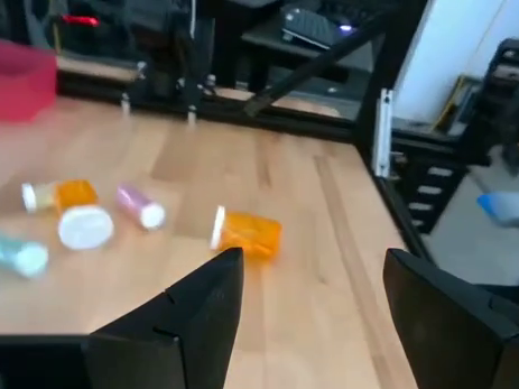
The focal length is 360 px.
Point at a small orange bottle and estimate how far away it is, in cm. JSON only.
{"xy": [249, 231], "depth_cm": 37.5}
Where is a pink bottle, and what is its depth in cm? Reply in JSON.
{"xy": [147, 212], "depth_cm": 38.2}
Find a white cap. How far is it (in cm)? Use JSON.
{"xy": [84, 223], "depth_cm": 33.5}
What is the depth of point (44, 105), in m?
0.55
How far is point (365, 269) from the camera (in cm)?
42.6
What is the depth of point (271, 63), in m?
1.02
